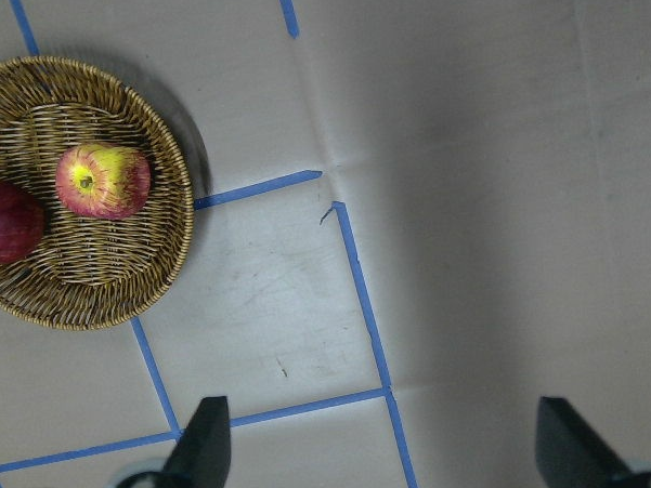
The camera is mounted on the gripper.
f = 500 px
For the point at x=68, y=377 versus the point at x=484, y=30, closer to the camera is the point at x=484, y=30.
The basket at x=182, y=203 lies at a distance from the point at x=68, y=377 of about 9.7 in.
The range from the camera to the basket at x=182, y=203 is 18.0 in.
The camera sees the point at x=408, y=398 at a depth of 20.5 in.
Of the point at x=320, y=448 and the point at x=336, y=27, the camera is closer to the point at x=336, y=27.
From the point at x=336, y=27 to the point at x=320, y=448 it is 16.7 in.
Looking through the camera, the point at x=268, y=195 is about 18.9 in away.
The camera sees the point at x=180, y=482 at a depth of 4.4 in.
